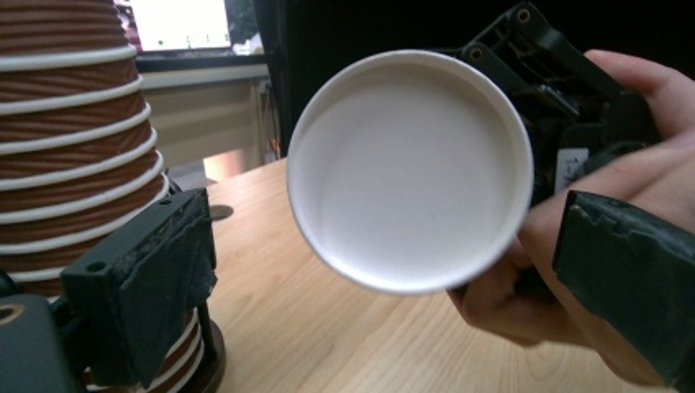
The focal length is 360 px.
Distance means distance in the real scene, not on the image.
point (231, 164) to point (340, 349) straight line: 201 centimeters.
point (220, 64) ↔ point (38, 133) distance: 142 centimeters.
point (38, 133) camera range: 13 centimeters.
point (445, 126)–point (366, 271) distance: 4 centimeters.
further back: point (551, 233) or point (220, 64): Point (220, 64).
